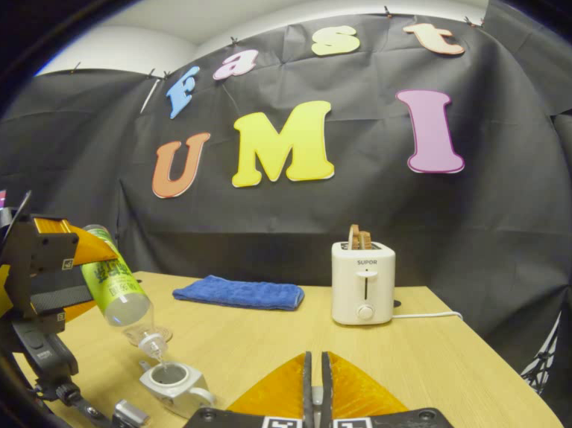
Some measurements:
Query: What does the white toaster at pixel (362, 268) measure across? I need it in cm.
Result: roughly 11.7 cm
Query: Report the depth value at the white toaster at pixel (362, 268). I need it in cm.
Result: roughly 42.1 cm
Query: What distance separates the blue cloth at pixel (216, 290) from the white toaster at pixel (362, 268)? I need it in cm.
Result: roughly 40.1 cm
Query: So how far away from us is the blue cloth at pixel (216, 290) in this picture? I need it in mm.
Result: roughly 587 mm
